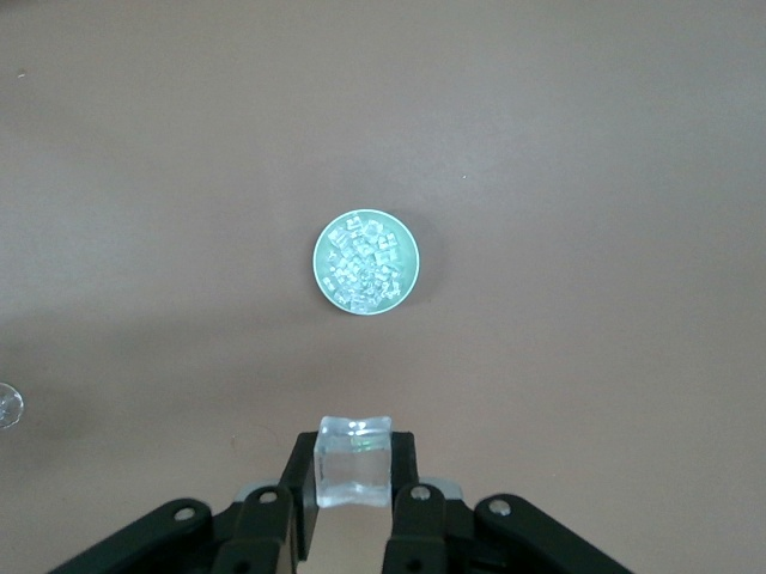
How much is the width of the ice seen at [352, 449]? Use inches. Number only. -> 0.9
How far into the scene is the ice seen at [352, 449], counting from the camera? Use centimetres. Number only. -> 14.2
